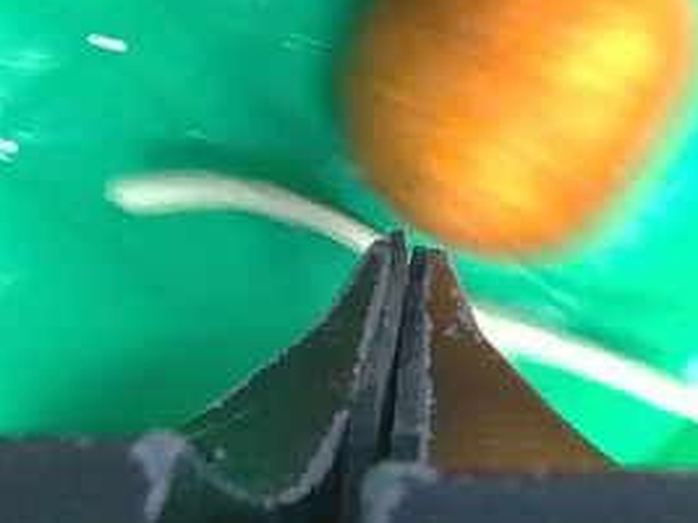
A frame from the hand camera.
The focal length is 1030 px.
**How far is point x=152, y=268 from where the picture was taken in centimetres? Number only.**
20.4

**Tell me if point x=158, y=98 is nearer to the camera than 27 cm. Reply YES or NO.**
YES.

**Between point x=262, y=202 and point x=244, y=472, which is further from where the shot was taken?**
point x=262, y=202

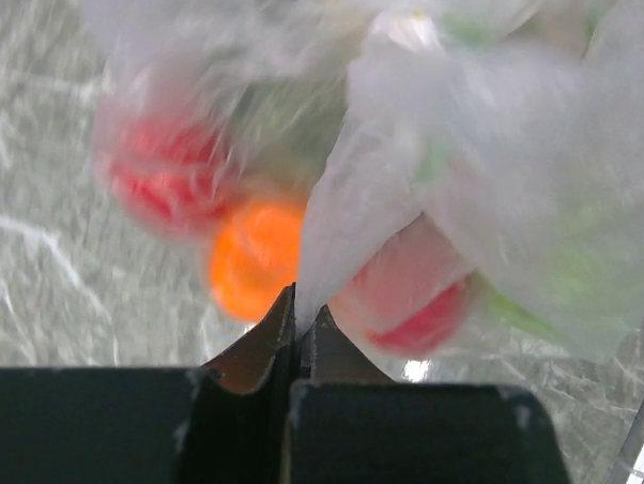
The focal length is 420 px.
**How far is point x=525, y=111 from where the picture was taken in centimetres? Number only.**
23.5

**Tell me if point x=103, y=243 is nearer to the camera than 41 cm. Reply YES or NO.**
YES.

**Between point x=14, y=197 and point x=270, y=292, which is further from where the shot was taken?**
point x=14, y=197

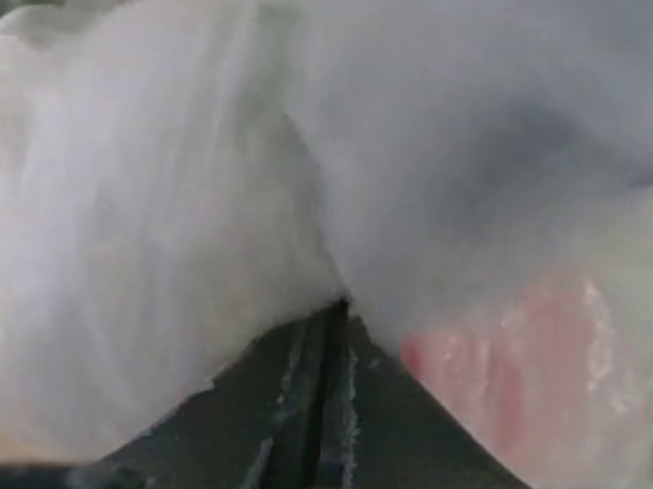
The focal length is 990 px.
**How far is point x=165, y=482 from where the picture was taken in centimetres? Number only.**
7.8

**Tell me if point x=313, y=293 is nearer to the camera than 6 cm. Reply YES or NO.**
NO.

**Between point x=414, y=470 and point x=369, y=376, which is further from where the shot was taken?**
point x=369, y=376

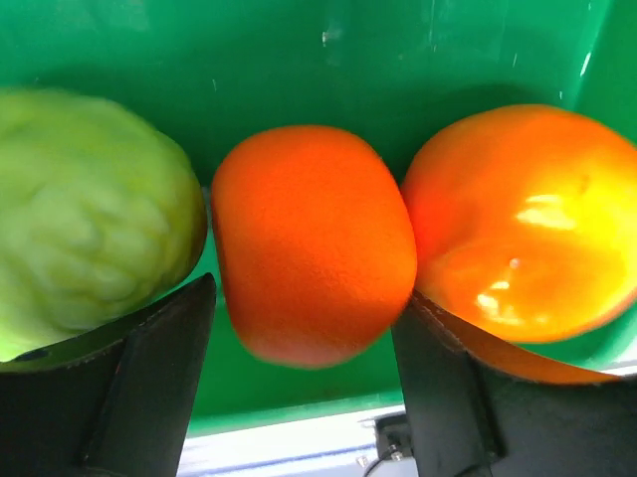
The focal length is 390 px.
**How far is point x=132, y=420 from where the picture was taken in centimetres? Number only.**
8.5

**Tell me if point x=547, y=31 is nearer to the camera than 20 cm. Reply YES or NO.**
YES.

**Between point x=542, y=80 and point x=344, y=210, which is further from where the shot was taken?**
point x=542, y=80

